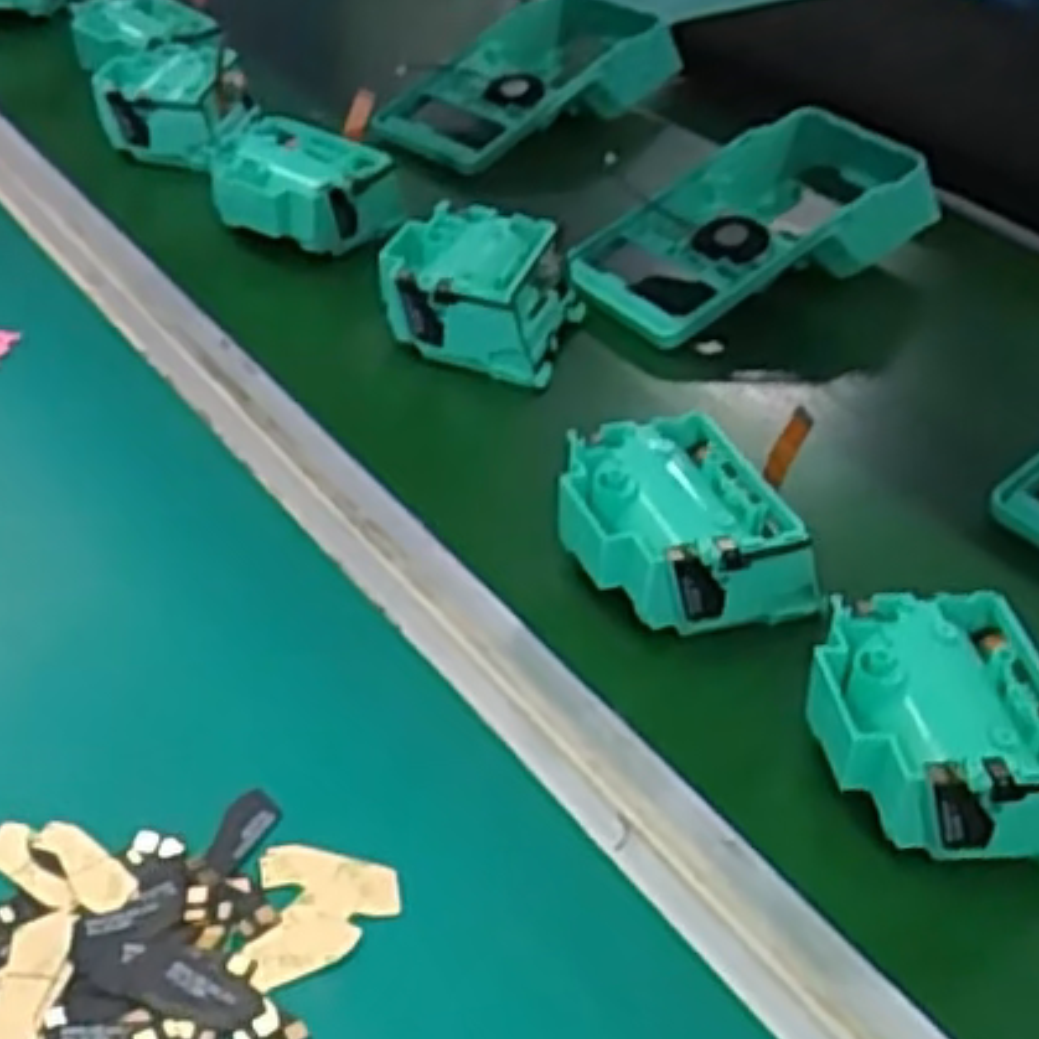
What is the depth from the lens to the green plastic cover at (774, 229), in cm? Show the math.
Edge pixels: (581, 297), (920, 156)
Physical size across the view ~ 17.7 cm
Size in the image = sqrt((920 - 581)**2 + (297 - 156)**2) = 367 px
Focal length ~ 1390 px
Distance = focal length * physical size / size in the image = 1390 * 17.7 / 367 = 67.0 cm
